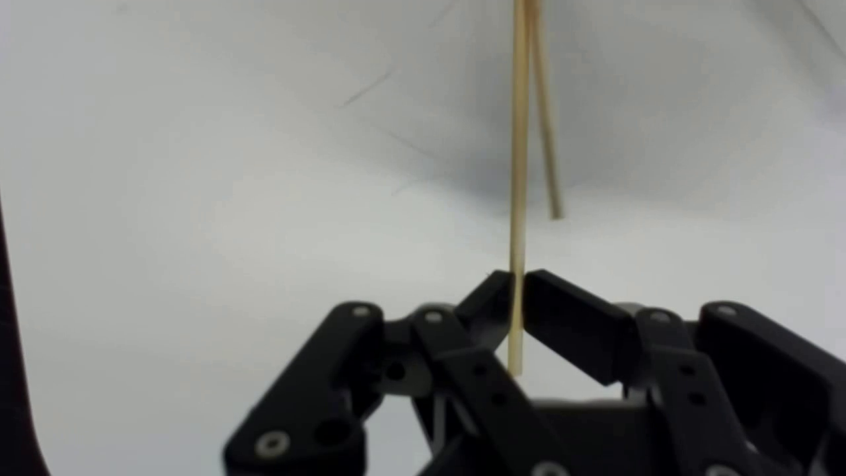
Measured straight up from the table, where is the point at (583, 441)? ~121 mm
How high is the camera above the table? ~190 mm
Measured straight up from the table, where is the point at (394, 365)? ~84 mm
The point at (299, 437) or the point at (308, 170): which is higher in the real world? the point at (299, 437)
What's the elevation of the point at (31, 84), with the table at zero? ~0 mm
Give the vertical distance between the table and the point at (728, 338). ~83 mm
